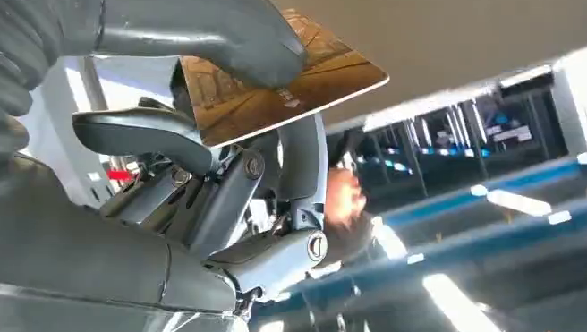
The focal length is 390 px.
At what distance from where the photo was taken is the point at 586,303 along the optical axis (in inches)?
120.75

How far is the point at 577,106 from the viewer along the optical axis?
5.304 meters

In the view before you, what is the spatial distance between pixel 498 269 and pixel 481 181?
2.397 m

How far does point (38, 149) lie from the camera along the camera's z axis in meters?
1.360

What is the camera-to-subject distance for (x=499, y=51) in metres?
0.315

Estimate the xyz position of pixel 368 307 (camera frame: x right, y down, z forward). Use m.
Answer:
(0.724, 1.371, 3.763)

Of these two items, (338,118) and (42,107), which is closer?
(338,118)

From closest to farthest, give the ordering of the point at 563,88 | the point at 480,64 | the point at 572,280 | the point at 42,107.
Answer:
the point at 480,64 < the point at 42,107 < the point at 572,280 < the point at 563,88

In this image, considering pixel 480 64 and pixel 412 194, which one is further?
pixel 412 194

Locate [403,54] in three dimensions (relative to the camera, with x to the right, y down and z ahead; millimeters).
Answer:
(93, -95, 326)

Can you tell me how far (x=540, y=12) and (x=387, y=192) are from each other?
5870 millimetres

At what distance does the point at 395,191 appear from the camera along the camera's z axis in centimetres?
601.0

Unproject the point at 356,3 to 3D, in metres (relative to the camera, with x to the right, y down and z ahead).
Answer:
(0.057, -0.147, 0.346)

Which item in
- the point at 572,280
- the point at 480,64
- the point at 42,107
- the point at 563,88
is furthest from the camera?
the point at 563,88

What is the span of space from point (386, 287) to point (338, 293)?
0.477 meters

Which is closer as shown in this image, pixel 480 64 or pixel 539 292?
pixel 480 64

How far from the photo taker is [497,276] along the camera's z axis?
3.643m

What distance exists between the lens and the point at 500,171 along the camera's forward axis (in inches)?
225.58

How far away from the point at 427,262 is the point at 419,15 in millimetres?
4004

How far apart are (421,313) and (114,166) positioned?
291.6 centimetres

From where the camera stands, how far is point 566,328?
9.592 feet

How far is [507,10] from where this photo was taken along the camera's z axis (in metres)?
0.325

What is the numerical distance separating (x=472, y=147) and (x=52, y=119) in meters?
5.598
